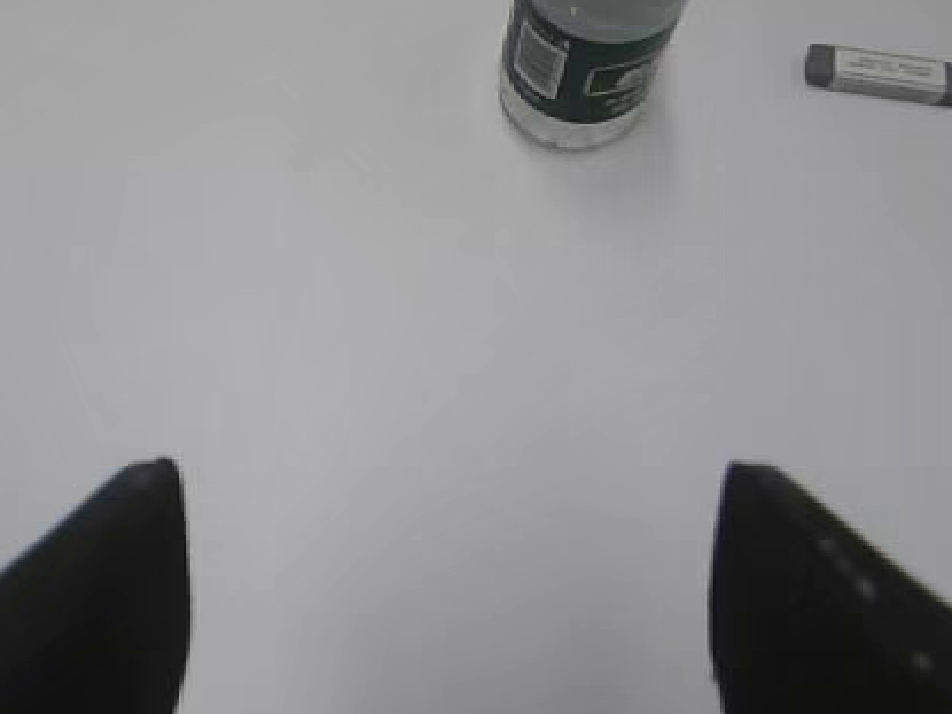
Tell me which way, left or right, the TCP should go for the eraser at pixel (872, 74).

It's right for the eraser at pixel (872, 74).

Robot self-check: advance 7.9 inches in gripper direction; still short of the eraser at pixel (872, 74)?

Yes.

